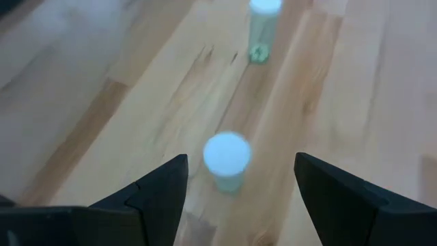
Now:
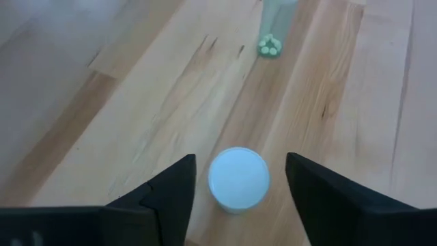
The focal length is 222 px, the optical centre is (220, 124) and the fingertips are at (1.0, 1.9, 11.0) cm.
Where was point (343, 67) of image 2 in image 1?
[323, 70]
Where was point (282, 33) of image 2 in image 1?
[269, 42]
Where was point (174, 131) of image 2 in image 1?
[178, 127]
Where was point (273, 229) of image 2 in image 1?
[262, 203]
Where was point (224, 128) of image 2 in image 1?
[220, 124]
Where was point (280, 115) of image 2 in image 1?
[267, 112]
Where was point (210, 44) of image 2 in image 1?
[208, 52]
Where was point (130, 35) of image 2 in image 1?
[139, 48]
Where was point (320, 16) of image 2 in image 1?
[304, 26]
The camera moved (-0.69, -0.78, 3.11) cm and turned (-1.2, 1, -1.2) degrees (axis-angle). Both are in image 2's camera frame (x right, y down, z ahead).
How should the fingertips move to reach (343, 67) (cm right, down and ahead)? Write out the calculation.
In image 1: (323, 70)
Lens distortion: small
Corrected for the turn = (323, 70) rotated by (1.2, -1, 1.2) degrees = (320, 68)
Shift in x = 320 - 343 = -23 px
Pixels from centre = 320 - 220 = 100 px
Depth = (focal length * move right - pixels from centre * move ahead) / shift = (222 * (-0.69) - 100 * 3.11) / (-23) = (-153.18 - 311) / (-23) = -464.18 / (-23) = 20.2 cm
Right of the camera = (x - centre x) * depth / focal length = (343 - 220) * 20.2 / 222 = 11.2 cm
Down from the camera = (y - centre y) * depth / focal length = (67 - 124) * 20.2 / 222 = -5.2 cm
From the fingertips = (right, down, depth) - fingertips = (11.2, -5.2, 20.2) - (1.0, 1.9, 11.0) = (10.2, -7.1, 9.2) cm
Is that point where the fingertips would close? no
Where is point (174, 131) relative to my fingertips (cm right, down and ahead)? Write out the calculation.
In image 1: (178, 127)
Lens distortion: small
Corrected for the turn = (178, 127) rotated by (1.2, -1, 1.2) degrees = (174, 121)
Shift in y = 121 - 131 = -10 px
Pixels from centre = 121 - 124 = -3 px
Depth = (focal length * move down - pixels from centre * move ahead) / shift = (222 * (-0.78) - (-3) * 3.11) / (-10) = (-173.16 - (-9.33)) / (-10) = -163.83 / (-10) = 16.4 cm
Right of the camera = (x - centre x) * depth / focal length = (174 - 220) * 16.4 / 222 = -3.4 cm
Down from the camera = (y - centre y) * depth / focal length = (131 - 124) * 16.4 / 222 = 0.5 cm
From the fingertips = (right, down, depth) - fingertips = (-3.4, 0.5, 16.4) - (1.0, 1.9, 11.0) = (-4.4, -1.4, 5.4) cm
Is that point where the fingertips would close? no
